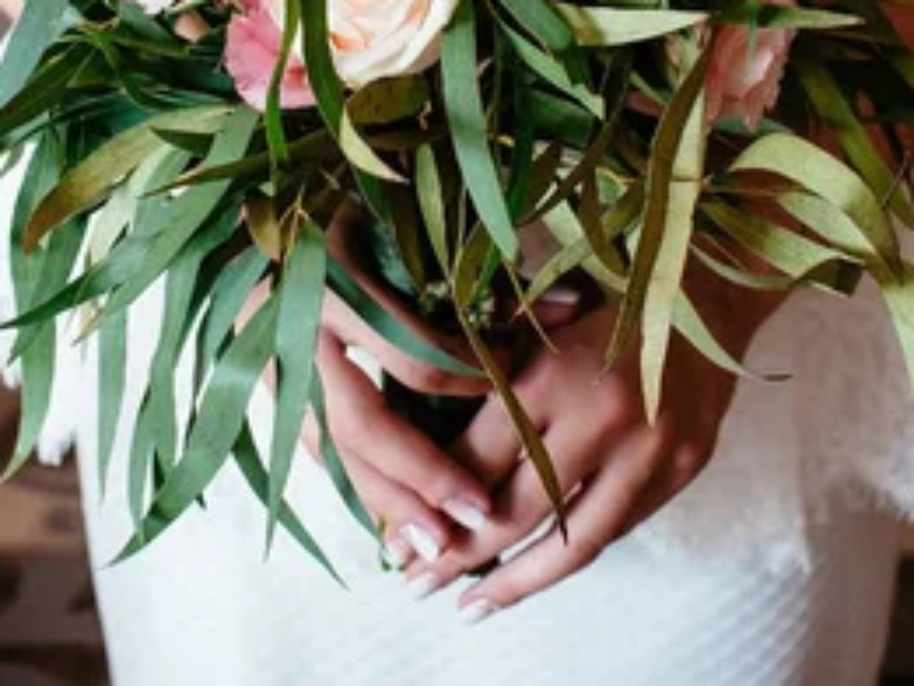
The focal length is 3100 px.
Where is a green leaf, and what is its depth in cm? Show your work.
Location: (667, 232)
Endpoints: (649, 421), (702, 54)
Size in pixels = sqrt((702 - 649)**2 + (421 - 54)**2) = 371 px
True size ~ 12.1 cm
Distance = focal length * true size / size in pixels = 3100 * 12.1 / 371 = 101.1 cm
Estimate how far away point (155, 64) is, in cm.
104.7
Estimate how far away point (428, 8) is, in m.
0.97
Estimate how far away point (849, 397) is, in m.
1.41
